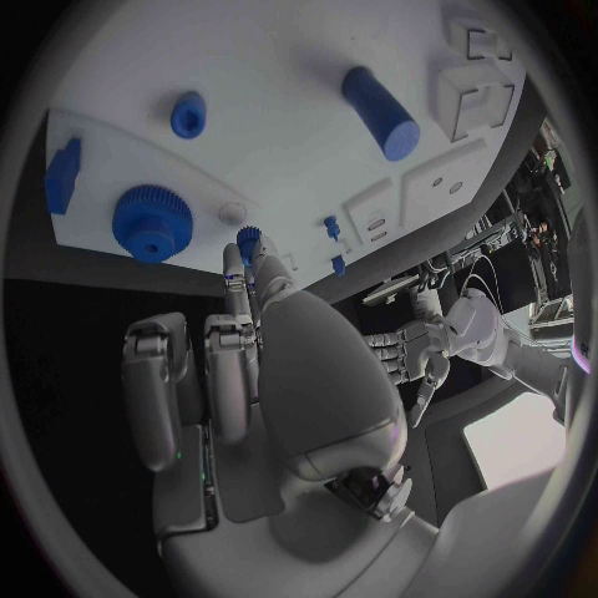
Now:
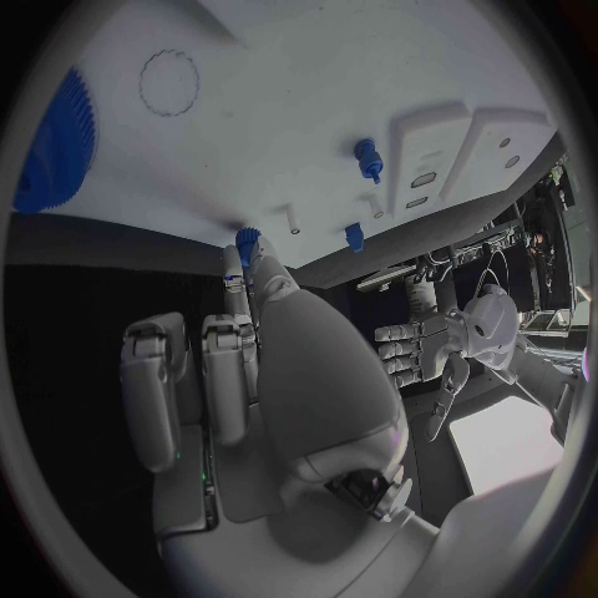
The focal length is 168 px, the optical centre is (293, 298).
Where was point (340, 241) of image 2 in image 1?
[328, 269]
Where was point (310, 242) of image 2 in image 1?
[305, 273]
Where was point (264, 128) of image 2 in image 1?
[264, 223]
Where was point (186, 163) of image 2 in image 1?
[221, 242]
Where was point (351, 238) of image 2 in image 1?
[336, 266]
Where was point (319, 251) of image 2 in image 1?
[313, 277]
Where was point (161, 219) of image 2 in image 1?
[201, 269]
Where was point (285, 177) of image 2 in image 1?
[280, 241]
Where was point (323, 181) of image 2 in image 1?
[304, 238]
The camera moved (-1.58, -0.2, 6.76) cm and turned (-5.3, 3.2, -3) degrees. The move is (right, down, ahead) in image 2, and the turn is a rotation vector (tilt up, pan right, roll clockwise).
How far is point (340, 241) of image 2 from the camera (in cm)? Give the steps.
In image 1: (328, 269)
Lens distortion: too large to triangulate
Depth by eye ≈ 22.8 cm
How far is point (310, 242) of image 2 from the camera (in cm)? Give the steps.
In image 1: (305, 273)
Lens distortion: too large to triangulate
Depth by eye ≈ 21.0 cm
